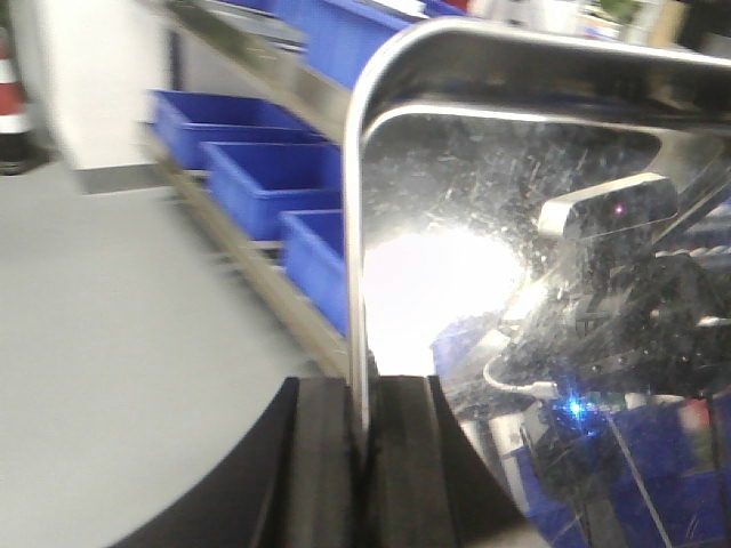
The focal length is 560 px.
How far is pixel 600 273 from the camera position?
0.624 ft

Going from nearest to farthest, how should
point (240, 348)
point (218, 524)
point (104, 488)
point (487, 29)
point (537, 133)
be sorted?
point (218, 524) → point (487, 29) → point (537, 133) → point (104, 488) → point (240, 348)

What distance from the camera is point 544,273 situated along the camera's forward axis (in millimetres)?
182

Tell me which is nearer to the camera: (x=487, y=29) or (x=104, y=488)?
(x=487, y=29)

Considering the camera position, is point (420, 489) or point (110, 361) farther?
point (110, 361)

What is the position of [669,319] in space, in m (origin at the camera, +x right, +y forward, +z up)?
(0.111, 0.199, -0.025)

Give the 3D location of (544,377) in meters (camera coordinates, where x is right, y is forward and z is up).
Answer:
(0.061, 0.181, -0.041)

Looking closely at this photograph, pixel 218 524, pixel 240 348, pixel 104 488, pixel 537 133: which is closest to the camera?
pixel 218 524

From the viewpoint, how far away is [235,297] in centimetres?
183.7

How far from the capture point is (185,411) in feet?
4.726

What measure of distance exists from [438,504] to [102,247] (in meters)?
2.012

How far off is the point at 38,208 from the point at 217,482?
224.6 centimetres

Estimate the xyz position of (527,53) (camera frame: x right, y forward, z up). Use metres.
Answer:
(0.050, 0.162, 0.055)

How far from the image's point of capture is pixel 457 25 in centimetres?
15.0

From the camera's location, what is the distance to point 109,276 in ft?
5.870

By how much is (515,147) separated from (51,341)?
5.432 ft

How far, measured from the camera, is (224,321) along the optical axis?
5.693 feet

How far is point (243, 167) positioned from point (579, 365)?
5.504 ft

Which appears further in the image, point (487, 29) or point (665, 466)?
point (665, 466)

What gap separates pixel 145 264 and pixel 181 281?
0.460ft

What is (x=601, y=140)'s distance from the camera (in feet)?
0.651

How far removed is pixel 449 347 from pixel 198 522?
108 mm

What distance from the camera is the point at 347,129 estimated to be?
0.459 feet
